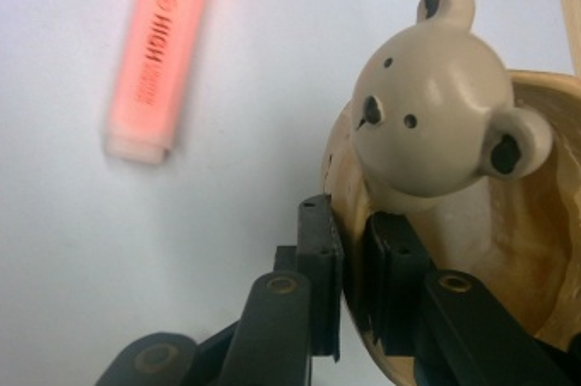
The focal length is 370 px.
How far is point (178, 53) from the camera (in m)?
0.150
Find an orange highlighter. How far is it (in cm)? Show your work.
Pixel: (164, 21)
Opposite edges: (121, 69), (184, 84)
Size in the image = sqrt((184 - 121)^2 + (84 - 69)^2) = 65 px
Physical size: about 2.5 cm
Distance = focal length * physical size / size in the image = 370 * 2.5 / 65 = 14.2 cm
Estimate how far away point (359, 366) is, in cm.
19.1
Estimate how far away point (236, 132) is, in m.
0.171
